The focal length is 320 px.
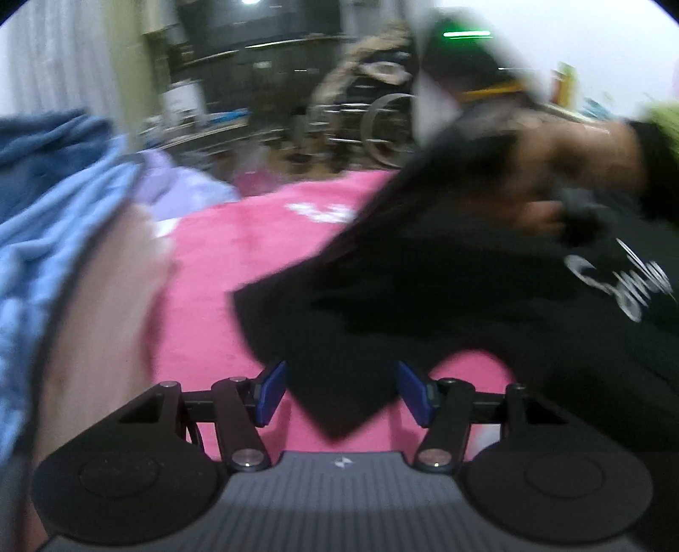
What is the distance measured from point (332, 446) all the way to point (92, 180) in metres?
0.204

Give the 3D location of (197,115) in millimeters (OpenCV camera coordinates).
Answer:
(-784, -963, 1446)

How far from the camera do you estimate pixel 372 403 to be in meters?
0.162

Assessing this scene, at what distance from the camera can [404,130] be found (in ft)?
5.521

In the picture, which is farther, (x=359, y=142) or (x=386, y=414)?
(x=359, y=142)

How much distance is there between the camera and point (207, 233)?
315 millimetres

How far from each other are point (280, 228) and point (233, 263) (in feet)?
0.225

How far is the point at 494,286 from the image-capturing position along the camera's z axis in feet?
0.718

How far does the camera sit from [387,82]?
146.2 centimetres

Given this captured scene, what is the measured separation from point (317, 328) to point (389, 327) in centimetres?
4.6

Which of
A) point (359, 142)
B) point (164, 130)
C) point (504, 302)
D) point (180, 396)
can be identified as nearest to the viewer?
point (180, 396)

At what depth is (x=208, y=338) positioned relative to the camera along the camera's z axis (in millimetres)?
207

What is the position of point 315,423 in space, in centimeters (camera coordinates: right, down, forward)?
(-1.2, 7.0, 15.6)

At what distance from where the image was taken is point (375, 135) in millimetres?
1759

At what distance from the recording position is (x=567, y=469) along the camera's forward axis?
0.146 feet

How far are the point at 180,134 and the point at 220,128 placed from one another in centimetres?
22.6

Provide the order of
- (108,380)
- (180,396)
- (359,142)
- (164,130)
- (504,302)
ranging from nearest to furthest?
(180,396) → (108,380) → (504,302) → (164,130) → (359,142)

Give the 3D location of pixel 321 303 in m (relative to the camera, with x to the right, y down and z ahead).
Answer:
(-0.012, 0.010, 0.220)

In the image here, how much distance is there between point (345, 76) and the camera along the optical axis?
1536 mm

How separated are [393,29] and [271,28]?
4.548 ft

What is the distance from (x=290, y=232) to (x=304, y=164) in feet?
5.964

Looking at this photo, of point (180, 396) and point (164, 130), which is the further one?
point (164, 130)
